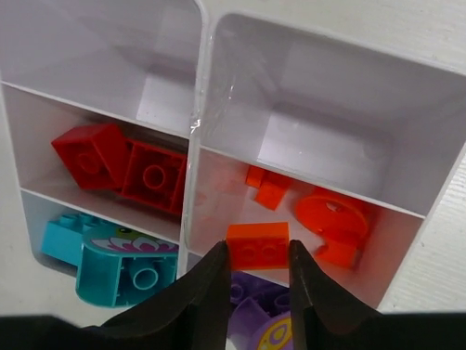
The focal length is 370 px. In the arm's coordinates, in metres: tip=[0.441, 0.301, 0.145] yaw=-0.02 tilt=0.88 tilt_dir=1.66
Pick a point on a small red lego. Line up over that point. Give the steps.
Small red lego: pixel (258, 245)
Spot straight below the gripper: (260, 248)
Offset right in the picture ~ 0.000 m
Offset up in the picture ~ 0.002 m
Picture right, in the arm's axes = (cos(yaw), sin(yaw)) = (cos(-0.02), sin(-0.02)) = (1.000, -0.020)
Picture up, in the arm's axes = (-sin(yaw), cos(yaw)) = (0.020, 1.000)
Move = offset right * picture right + offset up * picture up = 0.000 * (1.000, -0.020) + 0.002 * (0.020, 1.000) = (0.000, 0.002) m
New position = tip + move = (0.441, 0.301) + (0.000, 0.002) = (0.441, 0.303) m
Length of the move = sqrt(0.000**2 + 0.002**2) = 0.002 m
Lined up before the move (within 0.02 m)? 0.002 < 0.02, so yes
